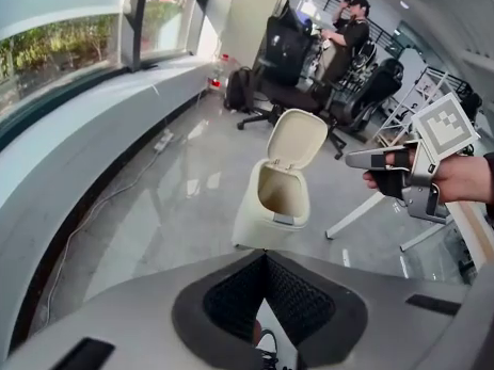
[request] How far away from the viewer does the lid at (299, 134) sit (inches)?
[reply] The distance from the camera to the lid at (299, 134) is 22.5 in.
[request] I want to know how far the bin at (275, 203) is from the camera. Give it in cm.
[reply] From the viewpoint of this photo, the bin at (275, 203) is 77.8 cm away.
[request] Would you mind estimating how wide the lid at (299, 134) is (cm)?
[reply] Edge to edge, the lid at (299, 134) spans 18.5 cm.
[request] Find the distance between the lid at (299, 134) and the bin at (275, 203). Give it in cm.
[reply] The Euclidean distance from the lid at (299, 134) to the bin at (275, 203) measures 36.2 cm.
